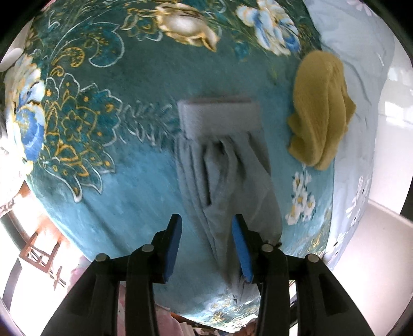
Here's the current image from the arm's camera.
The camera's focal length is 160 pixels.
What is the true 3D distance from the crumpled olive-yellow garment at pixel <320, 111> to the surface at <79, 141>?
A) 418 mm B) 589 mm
A
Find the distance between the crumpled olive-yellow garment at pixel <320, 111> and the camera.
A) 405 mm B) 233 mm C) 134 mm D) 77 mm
B
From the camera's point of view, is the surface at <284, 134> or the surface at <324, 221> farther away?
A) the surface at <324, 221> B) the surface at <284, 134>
A
